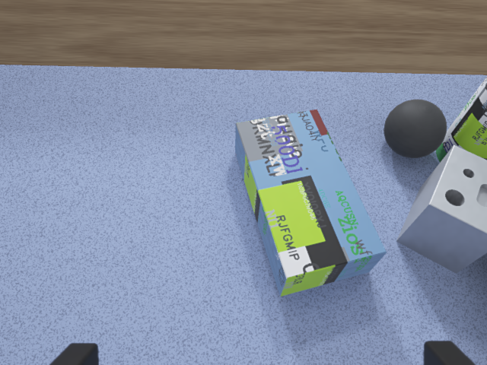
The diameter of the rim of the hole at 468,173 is 9 millimetres.
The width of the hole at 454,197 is 14 millimetres.
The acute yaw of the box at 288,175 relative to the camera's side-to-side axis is 75 degrees.
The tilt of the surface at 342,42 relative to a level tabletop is 90 degrees.
